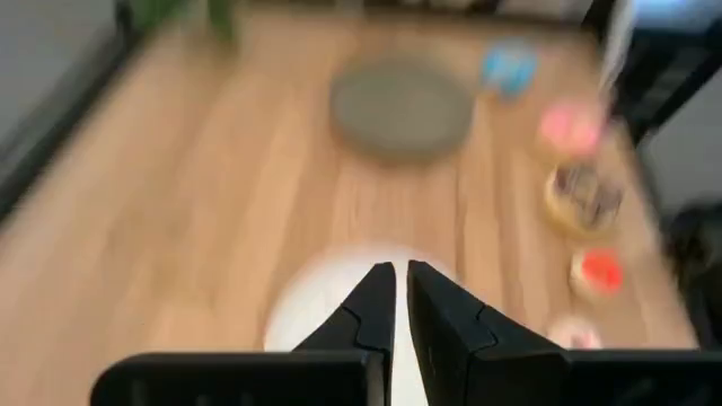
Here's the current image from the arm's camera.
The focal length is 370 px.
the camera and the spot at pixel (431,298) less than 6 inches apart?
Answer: Yes.
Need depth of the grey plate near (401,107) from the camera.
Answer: Maybe 19.6 inches.
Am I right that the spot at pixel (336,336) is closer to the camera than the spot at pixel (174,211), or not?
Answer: Yes.
